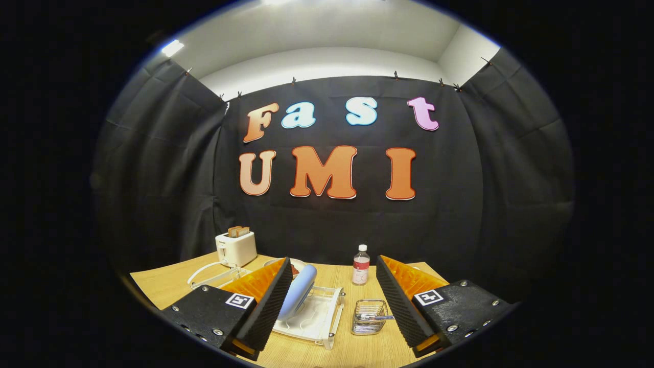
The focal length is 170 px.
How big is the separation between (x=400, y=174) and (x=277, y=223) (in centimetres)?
71.1

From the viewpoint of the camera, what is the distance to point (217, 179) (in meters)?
0.98

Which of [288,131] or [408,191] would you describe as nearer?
[408,191]

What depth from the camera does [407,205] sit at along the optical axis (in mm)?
759

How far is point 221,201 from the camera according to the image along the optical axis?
0.96 m

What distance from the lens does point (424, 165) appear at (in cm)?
75.6

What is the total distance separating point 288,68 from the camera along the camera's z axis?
1025mm

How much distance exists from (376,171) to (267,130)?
71.8cm

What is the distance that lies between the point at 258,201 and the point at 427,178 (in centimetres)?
93.4

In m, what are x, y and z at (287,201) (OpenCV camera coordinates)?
(-0.240, 0.065, 0.872)

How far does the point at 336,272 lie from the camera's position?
25.16 inches

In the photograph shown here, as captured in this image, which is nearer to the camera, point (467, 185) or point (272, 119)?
point (467, 185)

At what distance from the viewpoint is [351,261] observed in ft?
2.56

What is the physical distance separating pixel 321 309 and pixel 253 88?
1683 mm

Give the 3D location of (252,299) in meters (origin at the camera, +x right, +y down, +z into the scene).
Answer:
(-0.044, 0.068, 0.064)

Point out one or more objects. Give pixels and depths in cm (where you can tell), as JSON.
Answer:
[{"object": "boxy cream toaster", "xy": [236, 248], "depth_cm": 57.5}, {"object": "wood-grain table", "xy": [168, 286]}, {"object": "plate", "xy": [299, 297]}, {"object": "clear bottle", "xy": [360, 265]}, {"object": "bowl", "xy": [296, 264], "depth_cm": 68.0}, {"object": "basket", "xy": [369, 317]}]

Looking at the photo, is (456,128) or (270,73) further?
(270,73)

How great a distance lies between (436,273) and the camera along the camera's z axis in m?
0.52
